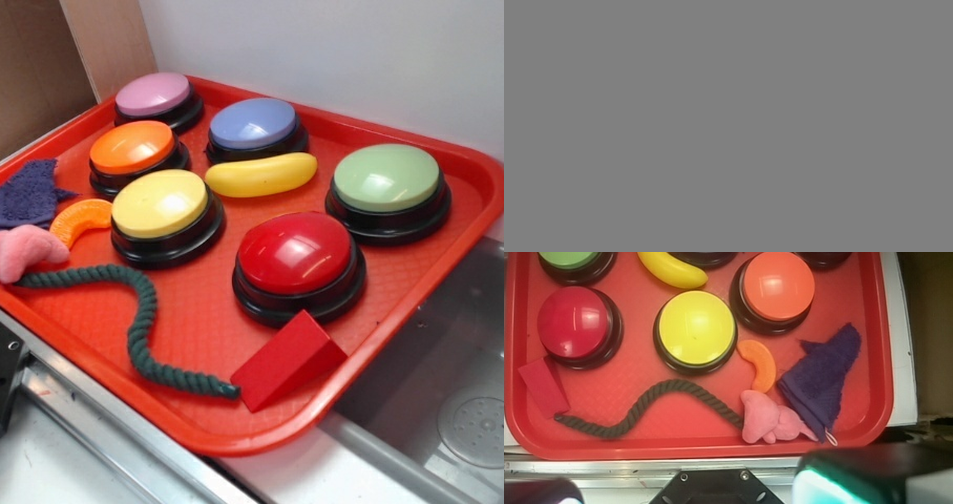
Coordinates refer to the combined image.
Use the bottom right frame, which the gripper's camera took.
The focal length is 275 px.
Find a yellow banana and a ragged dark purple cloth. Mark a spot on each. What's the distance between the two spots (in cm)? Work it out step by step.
Yellow banana: at (668, 260), depth ≈ 27.9 cm
Ragged dark purple cloth: at (821, 380), depth ≈ 27.3 cm
Gap across the image ≈ 20.0 cm
Depth gap = 27.9 - 27.3 = 0.6 cm
Total distance = √(gap across the image² + depth gap²) = √(20.0² + 0.6²) = 20.0 cm
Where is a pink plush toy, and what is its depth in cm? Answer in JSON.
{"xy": [767, 420], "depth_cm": 25.9}
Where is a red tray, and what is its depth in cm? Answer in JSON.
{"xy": [689, 434], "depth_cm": 29.1}
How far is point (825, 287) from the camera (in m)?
0.300
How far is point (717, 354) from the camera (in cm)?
26.4
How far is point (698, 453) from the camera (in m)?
0.277
